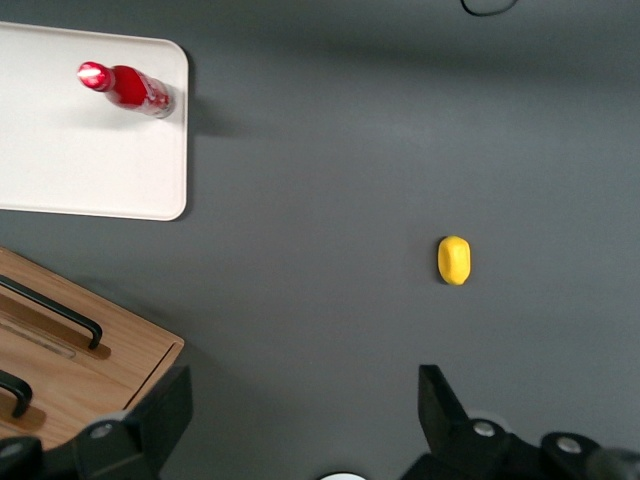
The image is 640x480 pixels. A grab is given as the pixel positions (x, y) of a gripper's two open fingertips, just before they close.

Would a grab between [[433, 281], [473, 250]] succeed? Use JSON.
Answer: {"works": true}

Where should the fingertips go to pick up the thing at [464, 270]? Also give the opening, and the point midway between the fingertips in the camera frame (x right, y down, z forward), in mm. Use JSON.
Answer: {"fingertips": [[426, 256], [476, 259]], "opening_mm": 86, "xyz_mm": [211, 30, 640]}

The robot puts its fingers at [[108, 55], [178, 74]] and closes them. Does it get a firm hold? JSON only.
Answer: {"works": false, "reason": "slips"}

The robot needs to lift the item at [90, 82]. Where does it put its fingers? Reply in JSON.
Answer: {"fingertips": [[108, 105], [121, 62]]}

